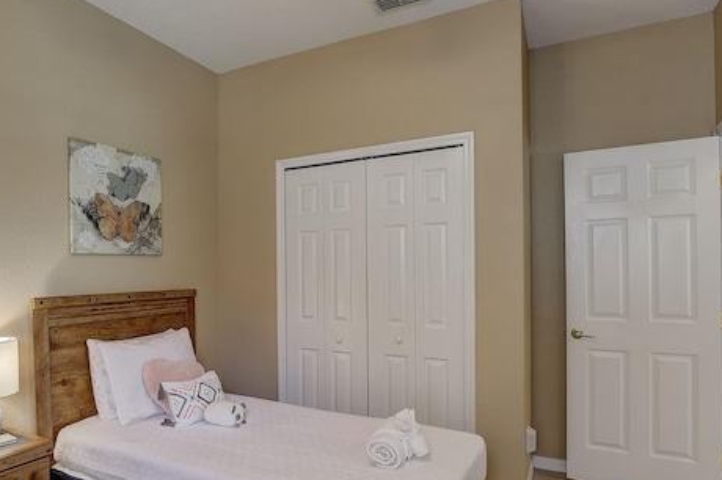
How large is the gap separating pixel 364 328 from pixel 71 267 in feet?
6.00

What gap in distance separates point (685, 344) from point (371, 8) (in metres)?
2.79

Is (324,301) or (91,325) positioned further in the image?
(324,301)

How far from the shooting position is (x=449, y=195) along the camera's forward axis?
2935mm

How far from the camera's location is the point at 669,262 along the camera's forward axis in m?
3.09

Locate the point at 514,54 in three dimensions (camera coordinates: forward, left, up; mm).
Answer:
(2835, -847, 1041)

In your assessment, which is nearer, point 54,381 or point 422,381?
point 54,381

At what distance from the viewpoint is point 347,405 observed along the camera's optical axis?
10.3 ft

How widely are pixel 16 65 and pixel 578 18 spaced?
10.8 feet

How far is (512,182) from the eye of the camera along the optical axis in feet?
9.14

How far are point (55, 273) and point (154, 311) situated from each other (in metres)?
0.69

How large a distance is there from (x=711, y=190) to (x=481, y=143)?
4.63ft

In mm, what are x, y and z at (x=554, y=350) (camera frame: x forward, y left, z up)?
(3371, -1342, -792)

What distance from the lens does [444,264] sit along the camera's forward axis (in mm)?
2924

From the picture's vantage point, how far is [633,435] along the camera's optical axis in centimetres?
305

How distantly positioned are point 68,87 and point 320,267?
73.5 inches

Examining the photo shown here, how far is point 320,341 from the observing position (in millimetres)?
3232

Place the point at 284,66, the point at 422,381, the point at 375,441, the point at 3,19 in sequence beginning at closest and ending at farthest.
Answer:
the point at 375,441, the point at 3,19, the point at 422,381, the point at 284,66

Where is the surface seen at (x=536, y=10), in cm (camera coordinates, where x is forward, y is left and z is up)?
(308, -104, 139)

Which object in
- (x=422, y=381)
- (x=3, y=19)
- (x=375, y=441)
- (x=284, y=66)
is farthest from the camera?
(x=284, y=66)

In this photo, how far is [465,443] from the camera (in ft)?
7.06

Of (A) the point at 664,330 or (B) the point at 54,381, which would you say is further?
(A) the point at 664,330

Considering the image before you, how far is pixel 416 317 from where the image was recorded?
2.97m
